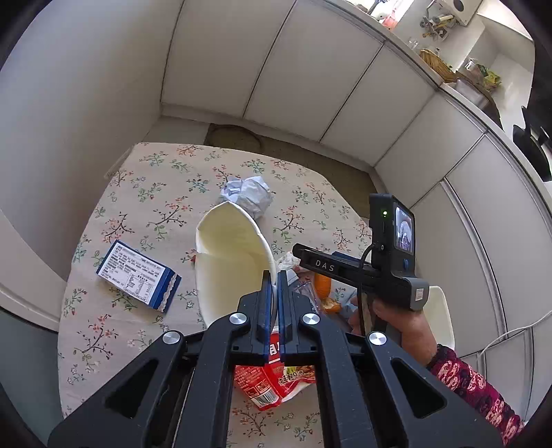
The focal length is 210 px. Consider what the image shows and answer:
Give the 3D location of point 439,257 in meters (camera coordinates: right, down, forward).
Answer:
(0.678, 0.135, 0.688)

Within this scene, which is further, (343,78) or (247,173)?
(343,78)

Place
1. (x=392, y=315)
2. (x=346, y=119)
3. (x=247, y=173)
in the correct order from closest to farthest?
(x=392, y=315) < (x=247, y=173) < (x=346, y=119)

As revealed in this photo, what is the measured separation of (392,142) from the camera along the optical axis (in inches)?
39.27

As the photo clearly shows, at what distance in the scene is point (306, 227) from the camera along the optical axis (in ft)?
1.273

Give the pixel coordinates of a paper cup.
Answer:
(231, 258)

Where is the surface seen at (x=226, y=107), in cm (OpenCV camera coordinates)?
(-22.0, -52.0, 81.9)

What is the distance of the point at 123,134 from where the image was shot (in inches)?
19.83

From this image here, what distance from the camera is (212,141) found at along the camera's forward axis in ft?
2.751

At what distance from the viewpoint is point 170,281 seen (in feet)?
0.776

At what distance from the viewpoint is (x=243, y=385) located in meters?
0.160

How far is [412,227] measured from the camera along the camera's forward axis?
216 mm

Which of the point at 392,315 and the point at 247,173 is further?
the point at 247,173

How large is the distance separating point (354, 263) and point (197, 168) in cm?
30.4

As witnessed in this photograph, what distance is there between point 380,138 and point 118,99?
1167 mm

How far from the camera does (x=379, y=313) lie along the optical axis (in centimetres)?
16.6

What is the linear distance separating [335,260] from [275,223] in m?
0.171

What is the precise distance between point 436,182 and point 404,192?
0.647ft
